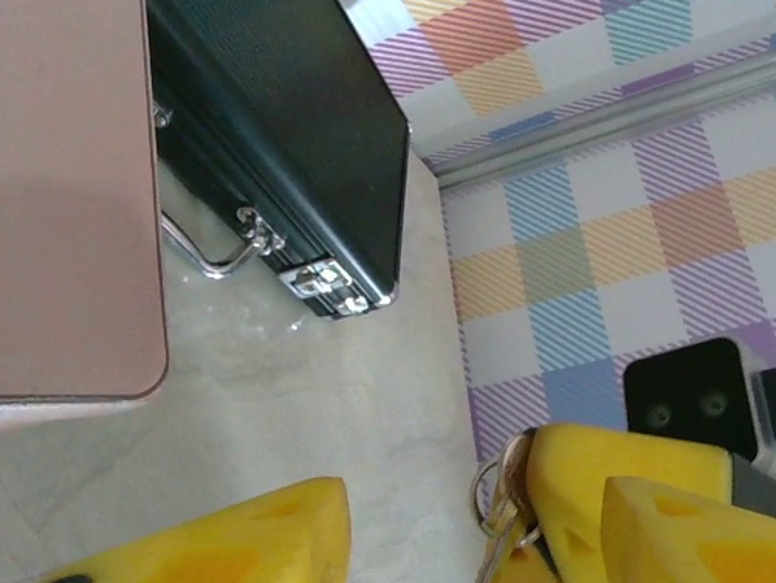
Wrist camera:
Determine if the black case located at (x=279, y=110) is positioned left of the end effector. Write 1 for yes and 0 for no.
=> 1
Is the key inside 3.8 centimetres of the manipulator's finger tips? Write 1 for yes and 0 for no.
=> 1
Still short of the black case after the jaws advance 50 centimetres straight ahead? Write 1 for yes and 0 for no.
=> 0
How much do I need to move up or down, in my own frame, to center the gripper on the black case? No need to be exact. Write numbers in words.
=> Up one centimetre.
